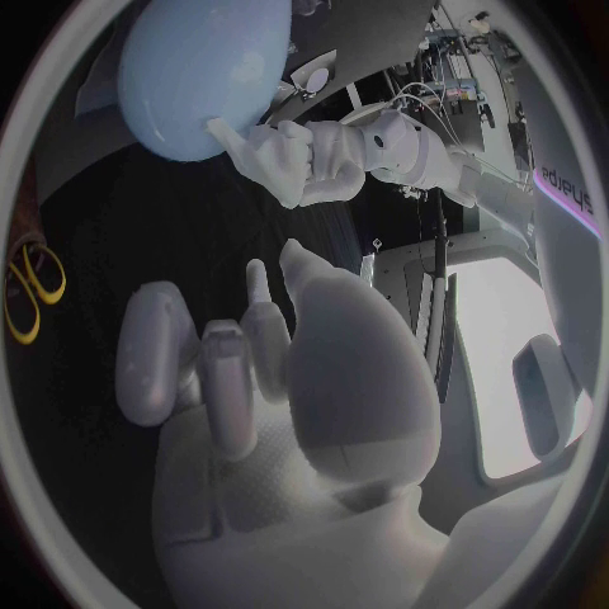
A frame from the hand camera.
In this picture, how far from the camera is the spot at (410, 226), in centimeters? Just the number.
228.6
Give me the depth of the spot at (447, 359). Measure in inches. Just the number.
16.0
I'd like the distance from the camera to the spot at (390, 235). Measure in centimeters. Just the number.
251.8
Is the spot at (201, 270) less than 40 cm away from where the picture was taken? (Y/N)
N.
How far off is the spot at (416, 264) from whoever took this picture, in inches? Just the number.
81.2
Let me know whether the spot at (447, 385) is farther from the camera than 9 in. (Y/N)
Y.
